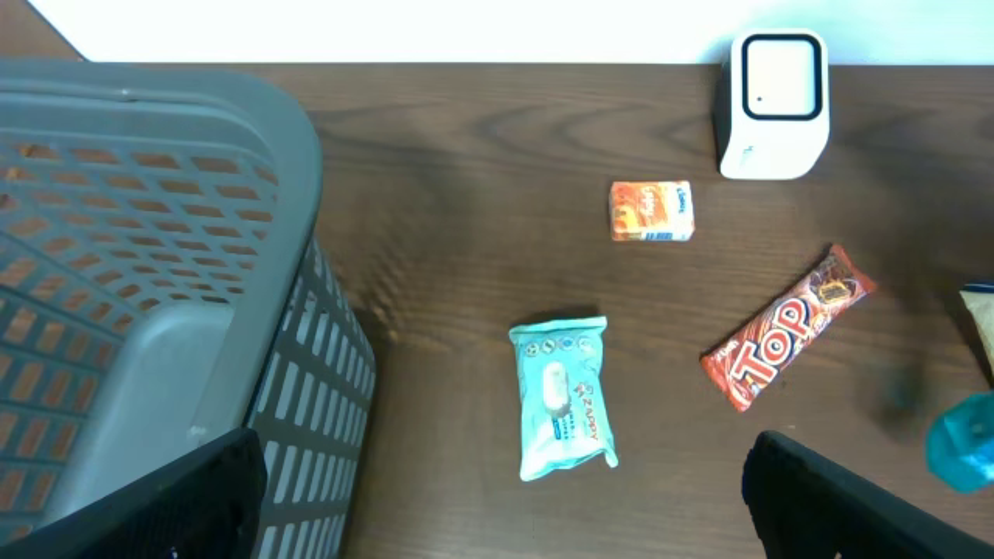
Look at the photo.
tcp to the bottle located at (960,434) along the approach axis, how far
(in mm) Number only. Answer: 190
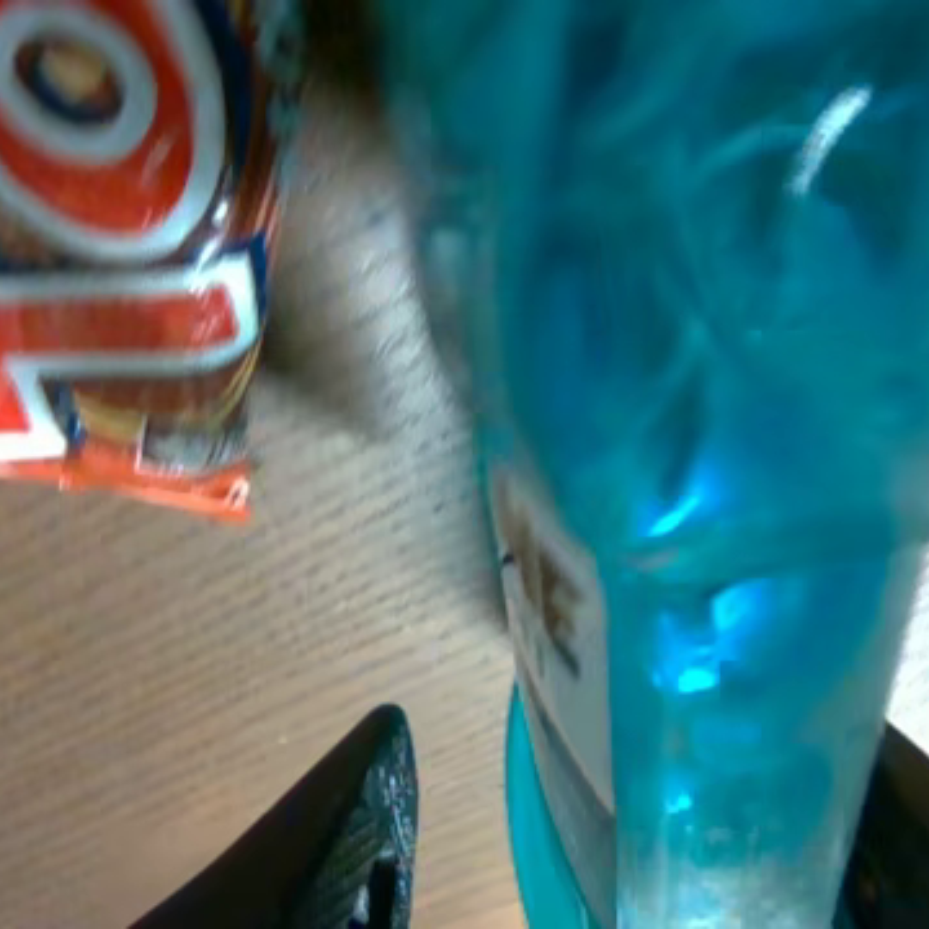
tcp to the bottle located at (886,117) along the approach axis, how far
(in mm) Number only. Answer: 33
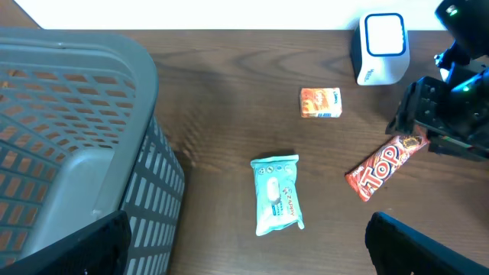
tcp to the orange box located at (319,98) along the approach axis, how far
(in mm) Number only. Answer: 391
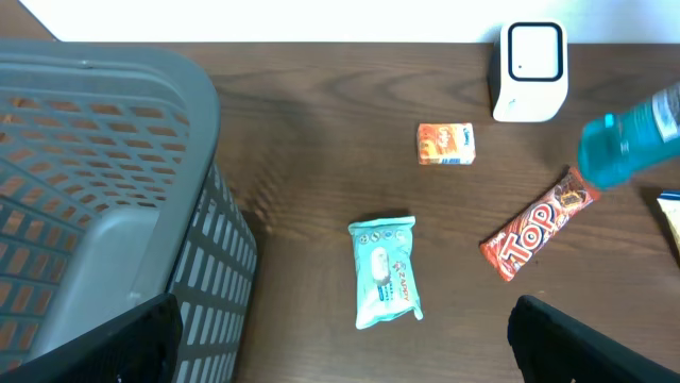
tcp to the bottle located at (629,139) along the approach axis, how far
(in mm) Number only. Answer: 228
